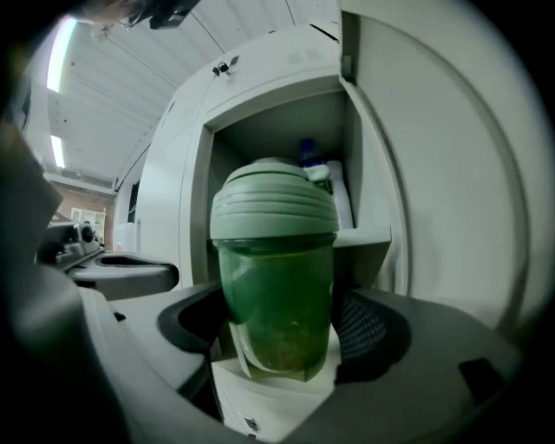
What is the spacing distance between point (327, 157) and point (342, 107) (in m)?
0.17

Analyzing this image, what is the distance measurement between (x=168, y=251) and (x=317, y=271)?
0.24m

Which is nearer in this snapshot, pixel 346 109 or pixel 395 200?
pixel 395 200

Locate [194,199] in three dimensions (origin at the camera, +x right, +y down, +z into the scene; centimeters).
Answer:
(-12.6, -3.4, 17.8)

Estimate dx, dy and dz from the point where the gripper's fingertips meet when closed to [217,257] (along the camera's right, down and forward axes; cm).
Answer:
(-11.0, 1.7, 13.0)

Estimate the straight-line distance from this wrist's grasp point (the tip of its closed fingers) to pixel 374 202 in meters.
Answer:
0.19

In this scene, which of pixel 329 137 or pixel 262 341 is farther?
pixel 329 137

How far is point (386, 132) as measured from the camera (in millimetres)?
90

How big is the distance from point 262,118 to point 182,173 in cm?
18.5

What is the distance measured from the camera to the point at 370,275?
0.20 meters

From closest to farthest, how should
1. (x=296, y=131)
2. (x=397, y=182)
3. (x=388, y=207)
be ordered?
1. (x=397, y=182)
2. (x=388, y=207)
3. (x=296, y=131)

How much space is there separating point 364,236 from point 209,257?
9.74 inches

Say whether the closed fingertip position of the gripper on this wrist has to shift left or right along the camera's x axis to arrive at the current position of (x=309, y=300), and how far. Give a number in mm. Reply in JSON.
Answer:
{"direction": "right", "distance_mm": 23}

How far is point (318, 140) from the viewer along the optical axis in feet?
0.96

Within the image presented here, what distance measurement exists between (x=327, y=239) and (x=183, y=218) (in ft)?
0.66

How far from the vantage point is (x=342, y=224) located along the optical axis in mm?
296

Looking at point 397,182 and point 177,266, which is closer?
point 397,182

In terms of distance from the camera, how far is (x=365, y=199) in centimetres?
21.1

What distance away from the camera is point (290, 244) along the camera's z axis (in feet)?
0.18

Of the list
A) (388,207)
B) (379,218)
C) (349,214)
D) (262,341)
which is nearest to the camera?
(262,341)

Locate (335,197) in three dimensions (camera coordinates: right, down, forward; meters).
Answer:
(0.145, -0.062, 0.315)

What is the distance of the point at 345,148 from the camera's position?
282 mm

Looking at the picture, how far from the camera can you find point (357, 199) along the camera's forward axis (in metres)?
0.26

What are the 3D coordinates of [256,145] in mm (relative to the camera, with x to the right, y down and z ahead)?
(-54, -193, 302)

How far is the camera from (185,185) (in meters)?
0.18

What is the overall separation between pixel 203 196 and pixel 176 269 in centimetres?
12.1

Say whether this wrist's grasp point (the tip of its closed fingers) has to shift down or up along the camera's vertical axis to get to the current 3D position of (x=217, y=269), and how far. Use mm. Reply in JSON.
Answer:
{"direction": "down", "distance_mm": 38}
